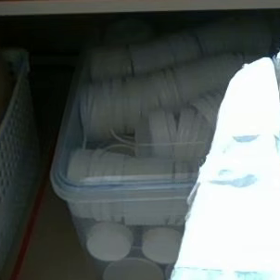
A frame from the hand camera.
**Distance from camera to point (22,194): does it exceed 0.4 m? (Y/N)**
Y

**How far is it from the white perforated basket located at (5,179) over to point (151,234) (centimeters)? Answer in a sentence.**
The direct distance between the white perforated basket located at (5,179) and point (151,234) works out to 23.9 cm.

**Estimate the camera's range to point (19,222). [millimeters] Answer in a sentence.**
Point (19,222) sits 945 mm from the camera.

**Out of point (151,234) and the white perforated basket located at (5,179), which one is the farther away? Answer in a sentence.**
In this photo, of point (151,234) and the white perforated basket located at (5,179), the more distant one is the white perforated basket located at (5,179).

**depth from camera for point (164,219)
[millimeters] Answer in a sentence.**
Relative to the camera, point (164,219) sits at a depth of 718 mm.

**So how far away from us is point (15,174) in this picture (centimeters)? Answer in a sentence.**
The distance between the lens and point (15,174) is 90.5 cm.

